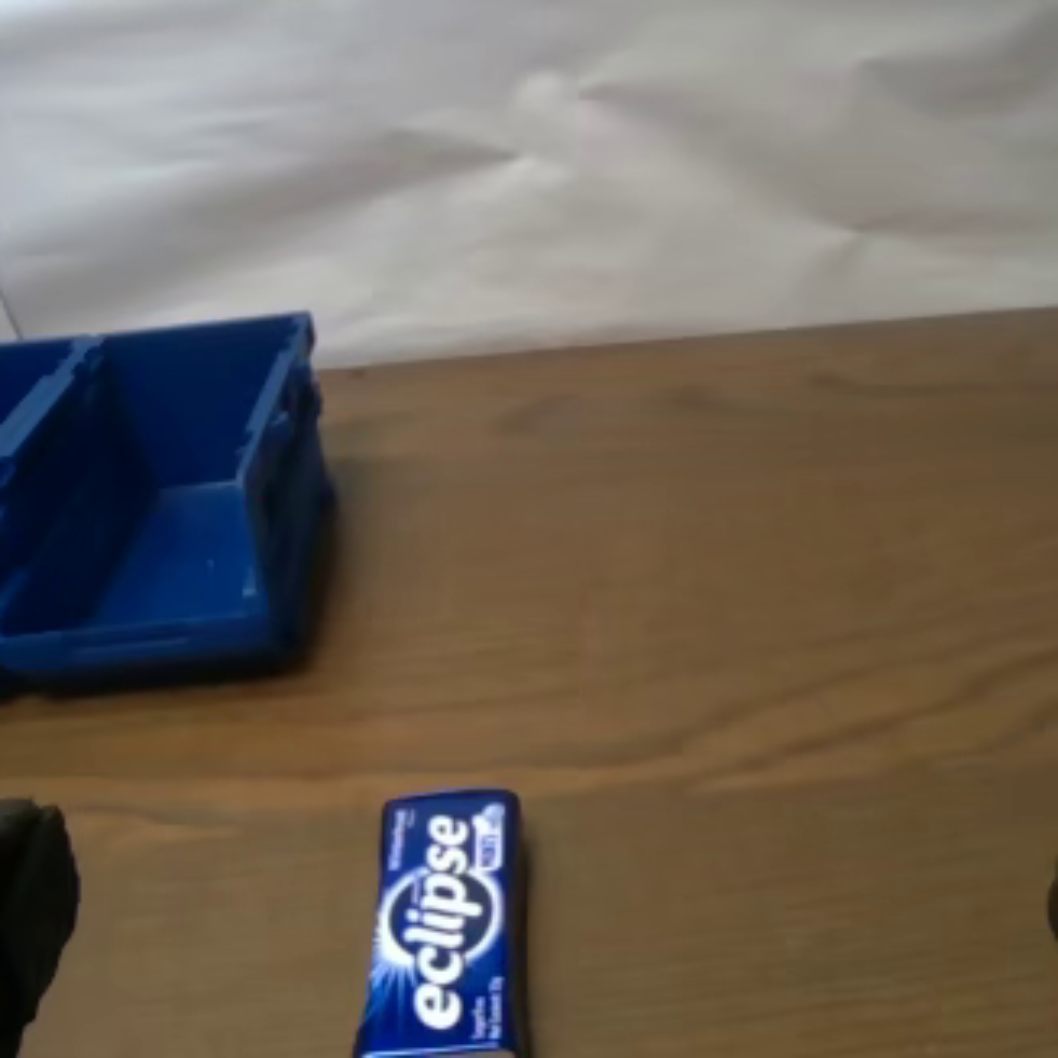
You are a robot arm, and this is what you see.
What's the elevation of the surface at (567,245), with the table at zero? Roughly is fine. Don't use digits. Seven centimetres
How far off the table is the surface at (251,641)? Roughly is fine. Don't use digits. Three centimetres
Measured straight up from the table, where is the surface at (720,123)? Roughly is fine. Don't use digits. Twelve centimetres
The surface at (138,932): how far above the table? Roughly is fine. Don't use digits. Zero centimetres
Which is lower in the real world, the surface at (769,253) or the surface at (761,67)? The surface at (769,253)
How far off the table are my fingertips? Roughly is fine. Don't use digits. Seventeen centimetres
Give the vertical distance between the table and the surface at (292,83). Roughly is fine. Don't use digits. Sixteen centimetres
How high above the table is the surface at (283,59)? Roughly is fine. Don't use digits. Seventeen centimetres
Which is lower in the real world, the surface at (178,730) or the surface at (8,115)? The surface at (178,730)
